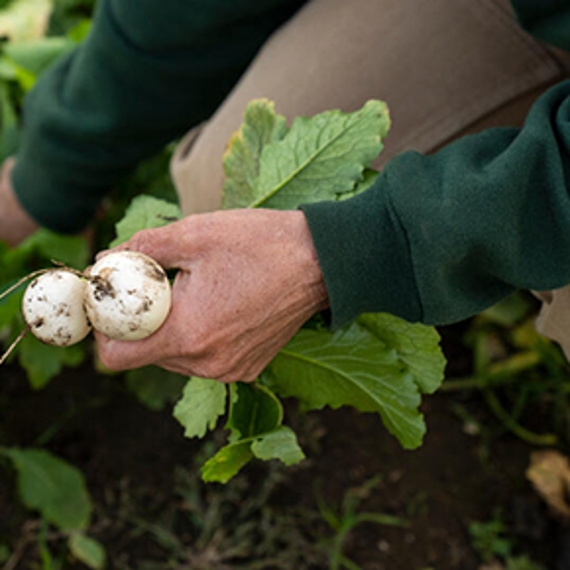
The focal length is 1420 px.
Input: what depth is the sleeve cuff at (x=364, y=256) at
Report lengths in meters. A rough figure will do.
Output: Around 0.68m.
